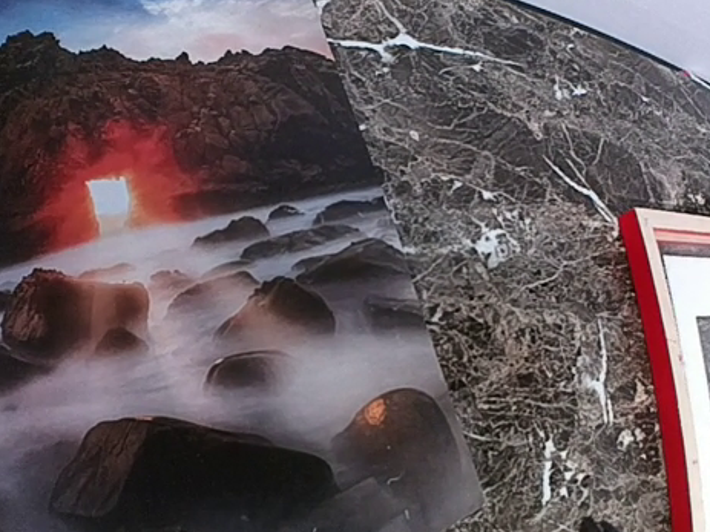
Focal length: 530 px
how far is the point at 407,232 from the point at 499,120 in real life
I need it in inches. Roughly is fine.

5 inches

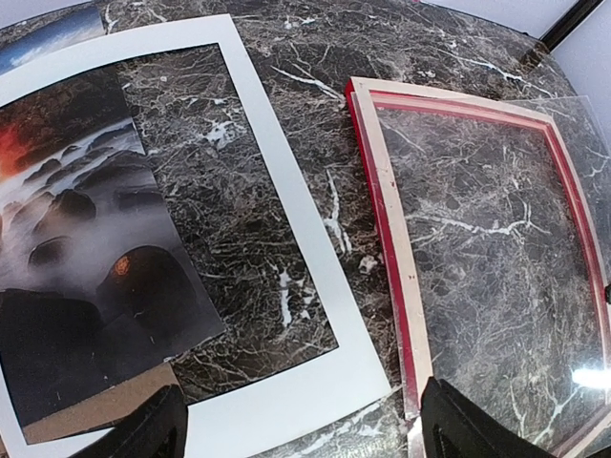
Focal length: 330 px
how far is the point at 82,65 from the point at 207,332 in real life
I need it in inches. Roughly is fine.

11 inches

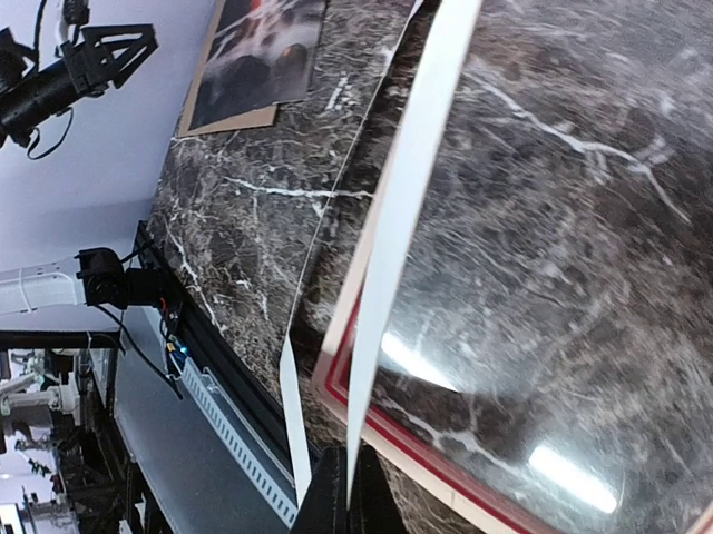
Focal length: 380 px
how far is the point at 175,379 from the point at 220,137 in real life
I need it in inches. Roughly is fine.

15 inches

